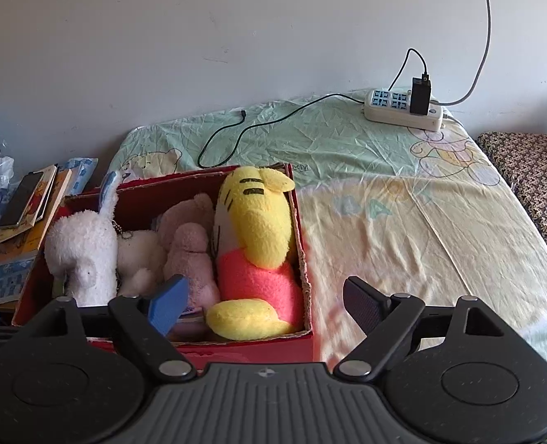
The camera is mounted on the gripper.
The point at (489, 179) sits deeper in the scene than the point at (438, 282), by 9.9 cm.
As for the point at (128, 322) and the point at (231, 51), the farther away is the point at (231, 51).
The estimated depth of the point at (52, 312) from the camera is 7.4 cm.
A straight line from the point at (128, 322) to the point at (213, 61) would be 65.7 cm long.
From the viewpoint of this photo, the point at (213, 61) is 60.4 cm away.
In this image, the depth of the point at (158, 259) is roughly 29.2 cm.
The point at (438, 282) and the point at (231, 51) are 59.0 cm apart.
